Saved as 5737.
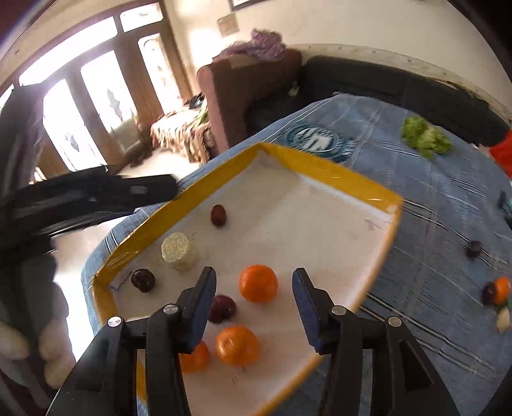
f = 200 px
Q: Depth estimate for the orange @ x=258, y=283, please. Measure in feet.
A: In camera coordinates, the orange @ x=258, y=283 has a depth of 0.5 ft.
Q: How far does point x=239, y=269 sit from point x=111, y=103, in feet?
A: A straight line from point x=111, y=103 to point x=239, y=269 would be 10.0 ft long.
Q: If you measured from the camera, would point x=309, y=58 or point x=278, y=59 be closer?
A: Depth-wise, of point x=309, y=58 and point x=278, y=59, the nearer is point x=278, y=59.
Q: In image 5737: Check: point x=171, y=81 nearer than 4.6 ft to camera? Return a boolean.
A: false
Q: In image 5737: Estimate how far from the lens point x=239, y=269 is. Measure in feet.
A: From the lens, point x=239, y=269 is about 0.7 ft away.
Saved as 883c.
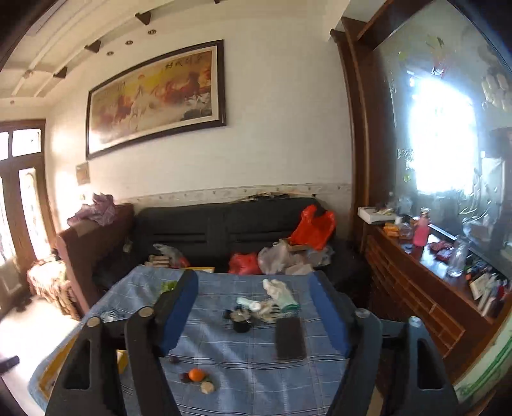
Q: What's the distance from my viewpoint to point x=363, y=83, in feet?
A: Judging by eye, point x=363, y=83 is 3.2 ft from the camera.
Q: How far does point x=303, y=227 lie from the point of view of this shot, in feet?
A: Point x=303, y=227 appears at a camera distance of 4.0 ft.
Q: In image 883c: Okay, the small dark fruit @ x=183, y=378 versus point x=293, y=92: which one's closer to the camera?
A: Out of the small dark fruit @ x=183, y=378 and point x=293, y=92, closest to the camera is the small dark fruit @ x=183, y=378.
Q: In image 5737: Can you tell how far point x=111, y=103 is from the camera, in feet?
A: Point x=111, y=103 is at a depth of 6.0 ft.
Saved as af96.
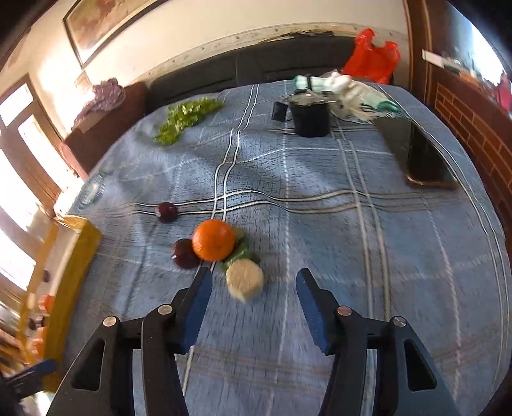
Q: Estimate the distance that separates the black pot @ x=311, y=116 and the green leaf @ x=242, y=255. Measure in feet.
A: The black pot @ x=311, y=116 and the green leaf @ x=242, y=255 are 0.7 ft apart.
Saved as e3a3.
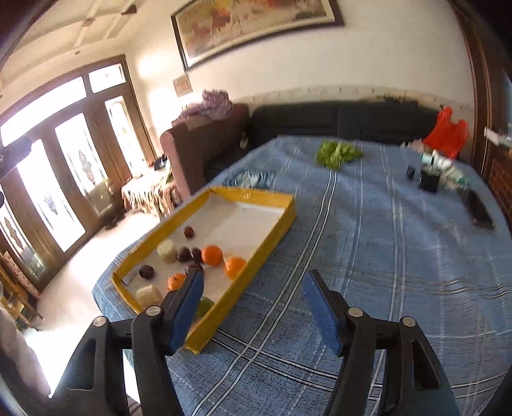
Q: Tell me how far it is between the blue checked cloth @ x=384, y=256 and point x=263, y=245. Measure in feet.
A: Going straight from the blue checked cloth @ x=384, y=256 to point x=263, y=245 covers 0.6 ft.
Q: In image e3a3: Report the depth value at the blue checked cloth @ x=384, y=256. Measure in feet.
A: Along the camera's viewing axis, the blue checked cloth @ x=384, y=256 is 0.8 ft out.
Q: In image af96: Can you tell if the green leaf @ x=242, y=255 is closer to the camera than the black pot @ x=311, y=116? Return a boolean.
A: true
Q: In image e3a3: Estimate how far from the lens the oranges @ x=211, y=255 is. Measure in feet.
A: Along the camera's viewing axis, the oranges @ x=211, y=255 are 1.0 ft out.
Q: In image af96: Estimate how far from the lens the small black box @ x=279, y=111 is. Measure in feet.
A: The photo places the small black box @ x=279, y=111 at a depth of 0.9 ft.
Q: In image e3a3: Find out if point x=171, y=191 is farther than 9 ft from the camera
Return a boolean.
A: false
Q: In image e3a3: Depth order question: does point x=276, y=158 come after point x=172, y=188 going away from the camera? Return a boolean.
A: false
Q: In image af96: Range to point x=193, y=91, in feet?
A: Point x=193, y=91 lies at roughly 3.9 ft from the camera.
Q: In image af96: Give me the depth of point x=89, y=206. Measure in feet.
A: Point x=89, y=206 has a depth from the camera of 1.1 ft.
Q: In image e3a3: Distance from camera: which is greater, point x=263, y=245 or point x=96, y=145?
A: Checking point x=263, y=245 against point x=96, y=145, the farther from the camera turns out to be point x=96, y=145.
